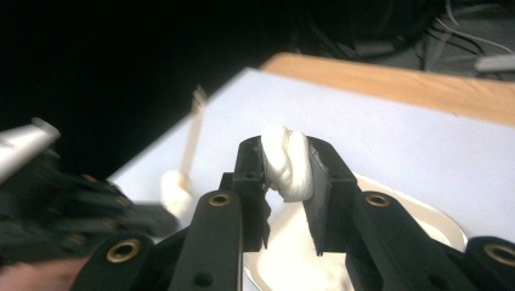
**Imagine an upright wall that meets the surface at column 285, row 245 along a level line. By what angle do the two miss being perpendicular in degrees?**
2

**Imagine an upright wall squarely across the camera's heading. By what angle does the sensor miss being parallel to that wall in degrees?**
40

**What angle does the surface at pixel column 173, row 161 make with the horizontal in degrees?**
0

